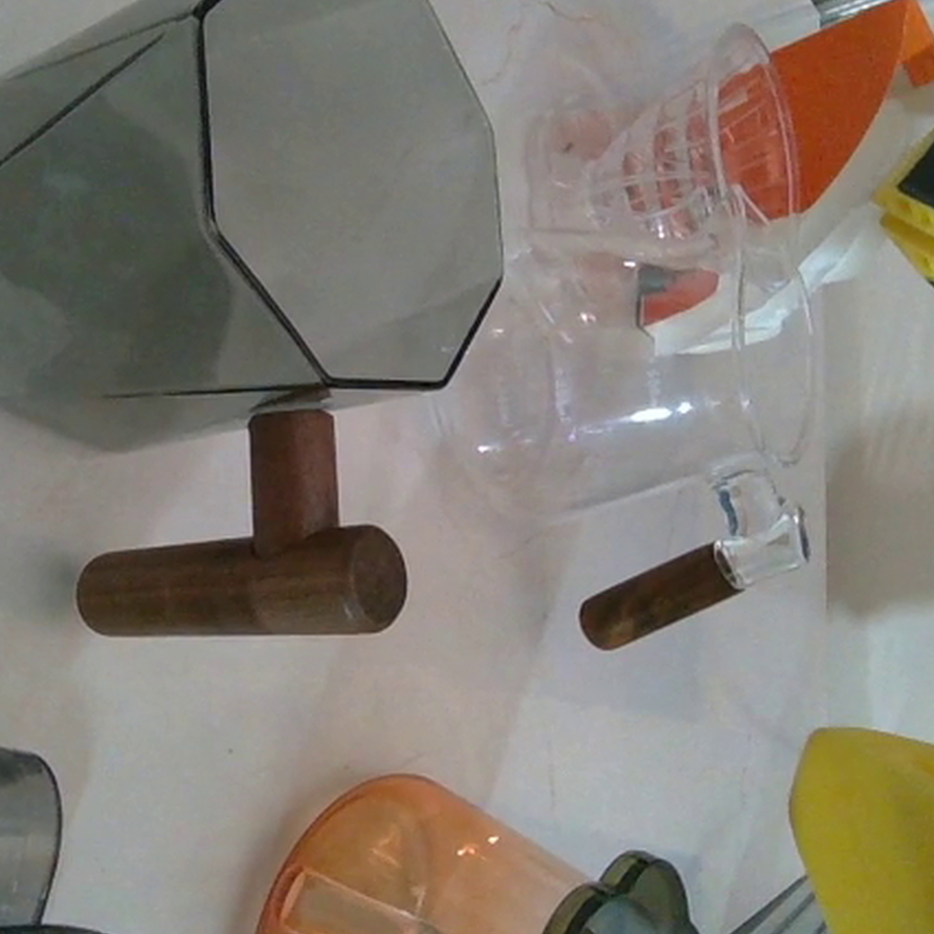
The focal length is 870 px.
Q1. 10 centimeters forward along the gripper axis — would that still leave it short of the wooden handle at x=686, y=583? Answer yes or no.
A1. yes

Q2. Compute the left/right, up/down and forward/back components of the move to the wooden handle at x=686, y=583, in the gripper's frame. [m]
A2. right 0.118 meters, down 0.105 meters, forward 0.189 meters

